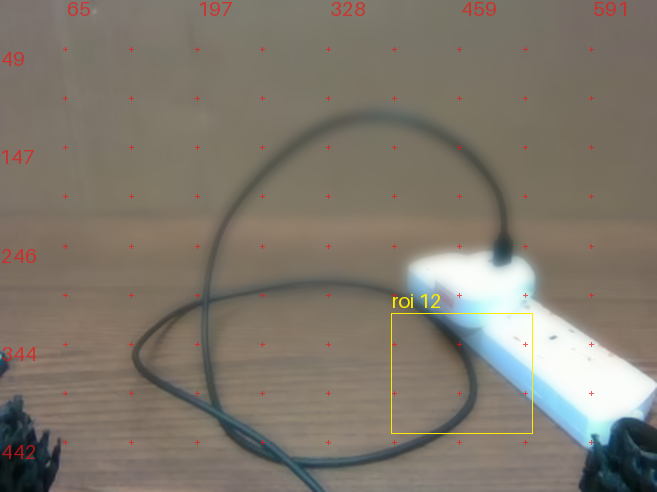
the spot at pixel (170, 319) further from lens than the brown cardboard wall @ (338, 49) no
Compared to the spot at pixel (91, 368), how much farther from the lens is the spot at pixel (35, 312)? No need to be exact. roughly 7 cm
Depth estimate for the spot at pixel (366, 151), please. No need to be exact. roughly 60 cm
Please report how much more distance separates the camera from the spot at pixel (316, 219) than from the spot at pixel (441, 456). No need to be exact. roughly 30 cm
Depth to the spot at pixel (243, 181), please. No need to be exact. roughly 63 cm
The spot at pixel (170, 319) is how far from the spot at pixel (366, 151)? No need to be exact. roughly 28 cm
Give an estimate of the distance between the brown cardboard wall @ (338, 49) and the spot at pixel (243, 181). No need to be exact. roughly 18 cm
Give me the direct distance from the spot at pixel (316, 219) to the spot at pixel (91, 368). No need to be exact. roughly 30 cm
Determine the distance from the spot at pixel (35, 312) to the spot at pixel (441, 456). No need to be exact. roughly 35 cm
